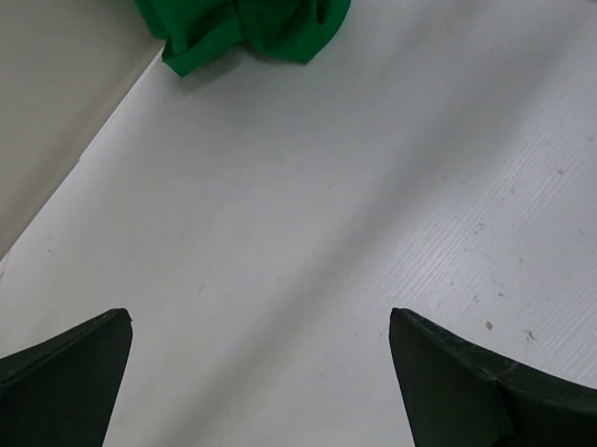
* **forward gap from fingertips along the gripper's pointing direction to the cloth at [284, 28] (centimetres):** 39
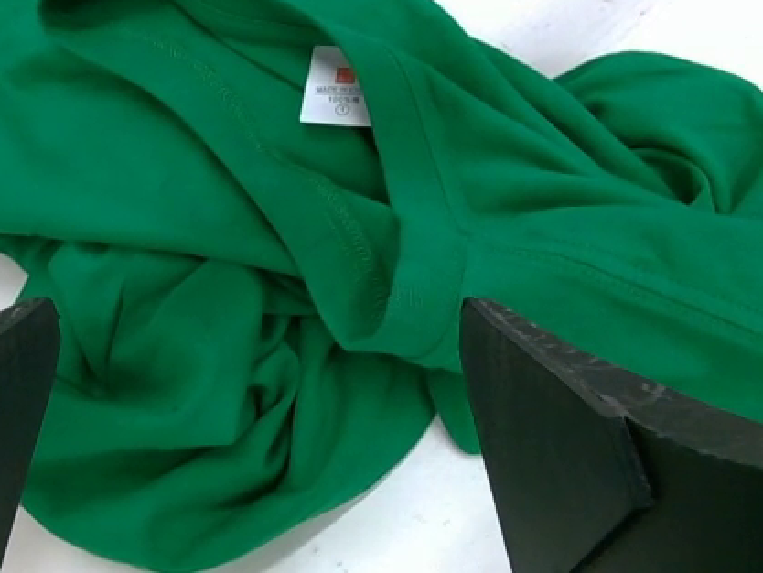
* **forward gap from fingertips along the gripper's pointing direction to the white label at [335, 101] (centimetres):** 13
